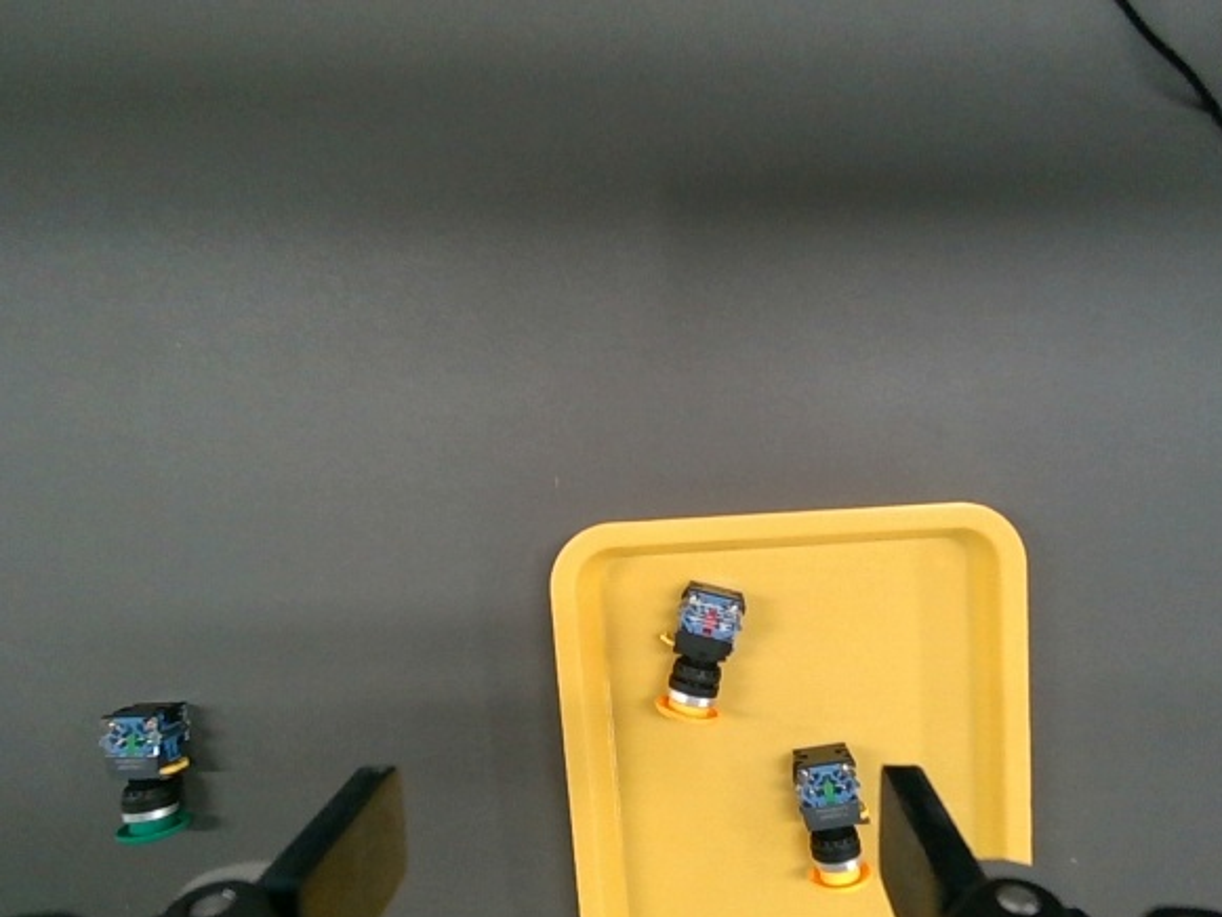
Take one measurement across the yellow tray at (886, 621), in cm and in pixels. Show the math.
True size ≈ 26.5 cm
Opposite edges: (568, 774), (1028, 748)
Size in pixels = √((1028 − 568)² + (774 − 748)²) = 461 px
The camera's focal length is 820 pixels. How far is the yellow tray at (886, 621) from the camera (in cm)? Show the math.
Depth = focal length × true size / size in pixels = 820 × 26.5 / 461 = 47.1 cm
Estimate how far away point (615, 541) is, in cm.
45.8
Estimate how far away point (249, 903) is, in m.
0.106
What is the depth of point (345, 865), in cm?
12.7
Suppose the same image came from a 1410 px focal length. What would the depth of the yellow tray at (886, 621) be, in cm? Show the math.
Depth = focal length × true size / size in pixels = 1410 × 26.5 / 461 = 81.1 cm
